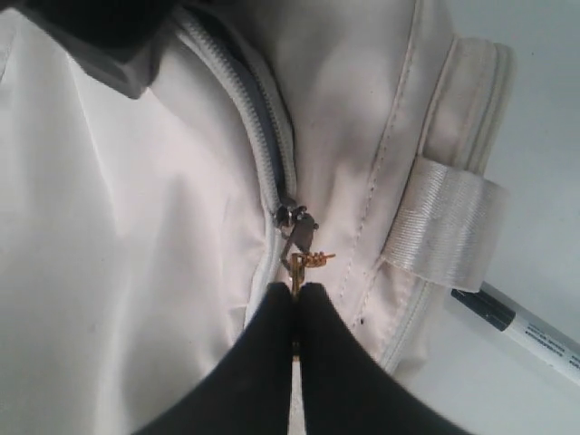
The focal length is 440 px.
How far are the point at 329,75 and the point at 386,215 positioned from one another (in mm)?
62

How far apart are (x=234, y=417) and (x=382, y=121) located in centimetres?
13.6

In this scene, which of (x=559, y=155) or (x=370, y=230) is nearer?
(x=370, y=230)

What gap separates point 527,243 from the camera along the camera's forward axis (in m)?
0.269

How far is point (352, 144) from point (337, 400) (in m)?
0.128

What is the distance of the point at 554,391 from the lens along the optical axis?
26.0 centimetres

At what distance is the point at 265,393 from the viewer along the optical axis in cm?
7.1

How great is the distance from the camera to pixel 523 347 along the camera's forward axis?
267 millimetres

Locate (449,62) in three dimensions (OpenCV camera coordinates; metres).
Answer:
(0.059, -0.050, 0.166)

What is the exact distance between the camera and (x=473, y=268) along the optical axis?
189 mm

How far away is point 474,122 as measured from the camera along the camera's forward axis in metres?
0.170

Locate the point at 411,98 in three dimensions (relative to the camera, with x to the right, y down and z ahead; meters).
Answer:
(0.047, -0.038, 0.170)

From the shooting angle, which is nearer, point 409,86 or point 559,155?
point 409,86

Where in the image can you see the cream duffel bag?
(137, 227)

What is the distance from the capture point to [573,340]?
0.258 meters

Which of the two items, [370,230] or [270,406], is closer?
[270,406]

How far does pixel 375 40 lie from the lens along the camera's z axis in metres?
0.168

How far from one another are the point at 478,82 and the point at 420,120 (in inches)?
0.96
